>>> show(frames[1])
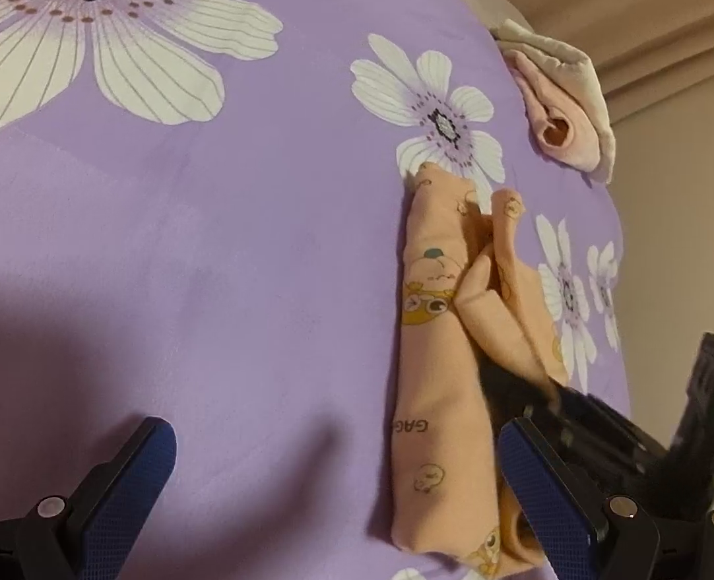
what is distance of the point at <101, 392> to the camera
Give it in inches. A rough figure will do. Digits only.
4
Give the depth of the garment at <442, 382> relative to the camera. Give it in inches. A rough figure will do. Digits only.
7
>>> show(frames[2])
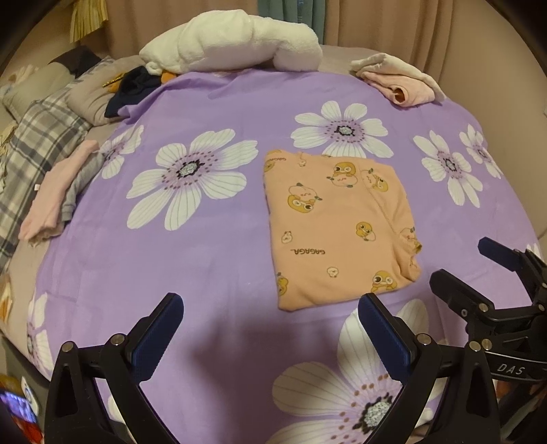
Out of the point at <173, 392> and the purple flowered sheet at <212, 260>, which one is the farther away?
purple flowered sheet at <212, 260>
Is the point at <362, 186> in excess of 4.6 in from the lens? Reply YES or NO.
YES
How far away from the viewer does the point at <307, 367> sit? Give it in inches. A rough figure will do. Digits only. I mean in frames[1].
7
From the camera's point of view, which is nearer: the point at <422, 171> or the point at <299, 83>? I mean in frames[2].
point at <422, 171>
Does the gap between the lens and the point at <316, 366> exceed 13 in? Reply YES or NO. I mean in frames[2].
NO
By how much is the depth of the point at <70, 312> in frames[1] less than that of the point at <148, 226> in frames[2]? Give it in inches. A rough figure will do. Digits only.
7
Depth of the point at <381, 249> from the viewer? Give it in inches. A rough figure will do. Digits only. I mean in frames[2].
9
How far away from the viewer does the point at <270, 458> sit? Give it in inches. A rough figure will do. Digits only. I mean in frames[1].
5
